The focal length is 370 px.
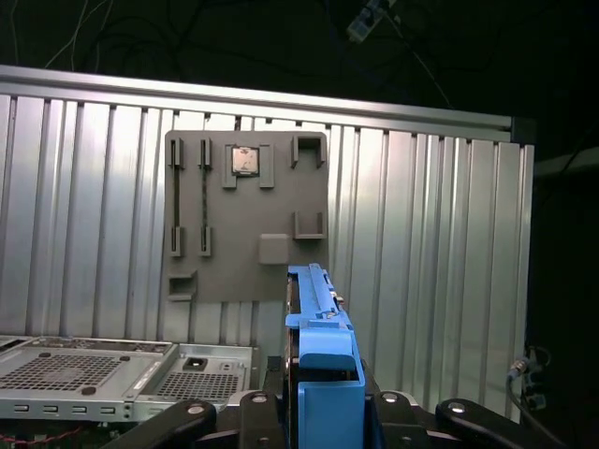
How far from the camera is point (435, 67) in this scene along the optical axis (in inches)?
55.53

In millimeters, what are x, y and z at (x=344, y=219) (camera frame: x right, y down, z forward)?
(61, -14, 498)

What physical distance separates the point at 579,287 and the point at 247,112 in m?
1.534

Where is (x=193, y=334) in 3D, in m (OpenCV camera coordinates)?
(-0.137, 0.135, 0.475)

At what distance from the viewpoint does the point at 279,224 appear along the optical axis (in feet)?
1.570

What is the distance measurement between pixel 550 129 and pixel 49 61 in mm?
1889

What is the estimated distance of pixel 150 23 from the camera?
130.4 centimetres

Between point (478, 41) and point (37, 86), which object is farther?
point (478, 41)

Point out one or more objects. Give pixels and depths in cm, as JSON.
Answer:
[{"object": "disk", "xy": [318, 327], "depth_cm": 12.6}]

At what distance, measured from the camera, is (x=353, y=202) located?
19.72 inches

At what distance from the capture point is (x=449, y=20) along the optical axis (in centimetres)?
141.0

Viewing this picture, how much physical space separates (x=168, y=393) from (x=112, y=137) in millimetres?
320

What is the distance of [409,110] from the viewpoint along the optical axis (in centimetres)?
50.7

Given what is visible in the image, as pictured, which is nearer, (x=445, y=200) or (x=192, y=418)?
(x=192, y=418)

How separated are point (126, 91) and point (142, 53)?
99.5 cm

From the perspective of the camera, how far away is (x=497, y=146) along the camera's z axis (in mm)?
522

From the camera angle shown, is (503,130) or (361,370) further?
(503,130)

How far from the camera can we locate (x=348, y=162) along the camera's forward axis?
1.641 feet
